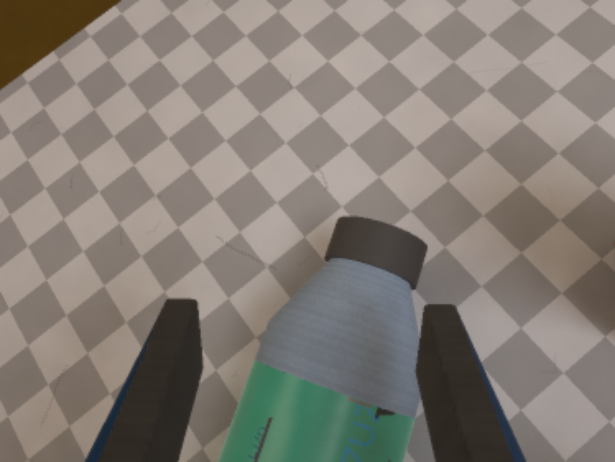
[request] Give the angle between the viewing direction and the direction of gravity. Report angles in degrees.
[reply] 20
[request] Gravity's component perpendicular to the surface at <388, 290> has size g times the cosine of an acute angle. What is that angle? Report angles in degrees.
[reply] 42
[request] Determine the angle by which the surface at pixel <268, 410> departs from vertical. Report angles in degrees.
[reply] 63
